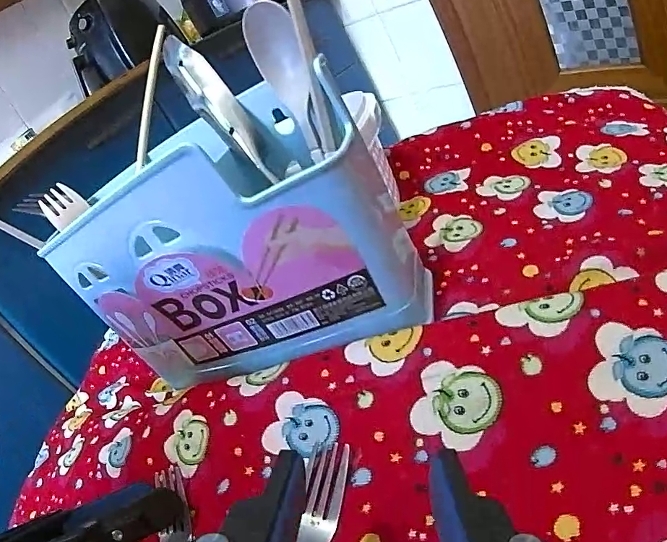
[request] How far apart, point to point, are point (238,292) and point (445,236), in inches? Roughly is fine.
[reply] 6 inches
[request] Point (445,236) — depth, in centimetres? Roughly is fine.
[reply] 28 centimetres
